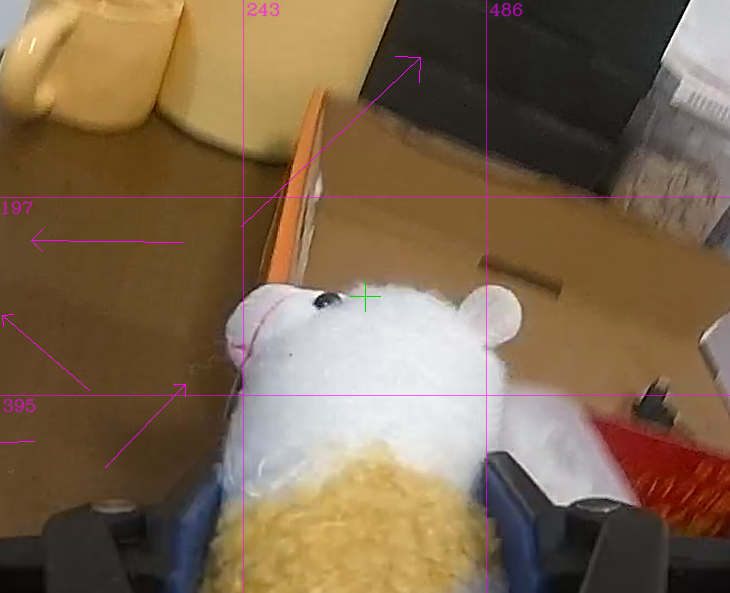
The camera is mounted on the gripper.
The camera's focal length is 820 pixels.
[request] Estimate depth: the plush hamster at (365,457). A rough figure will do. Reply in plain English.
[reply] Estimated at 12 cm.
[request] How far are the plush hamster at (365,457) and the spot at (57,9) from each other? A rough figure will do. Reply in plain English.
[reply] It comes to 39 cm.
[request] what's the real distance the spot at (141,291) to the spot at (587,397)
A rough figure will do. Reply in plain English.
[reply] 24 cm
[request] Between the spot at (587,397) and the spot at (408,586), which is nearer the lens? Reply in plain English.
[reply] The spot at (408,586).
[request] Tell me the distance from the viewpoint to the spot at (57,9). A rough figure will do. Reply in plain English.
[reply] Depth: 42 cm.
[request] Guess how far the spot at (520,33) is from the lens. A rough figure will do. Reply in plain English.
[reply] Depth: 61 cm.
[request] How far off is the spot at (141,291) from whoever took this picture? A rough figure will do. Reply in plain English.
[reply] 37 cm, roughly.
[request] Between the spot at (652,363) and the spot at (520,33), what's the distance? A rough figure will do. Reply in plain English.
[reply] Around 28 cm.
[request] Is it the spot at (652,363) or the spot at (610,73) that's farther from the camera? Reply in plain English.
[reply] Probably the spot at (610,73).
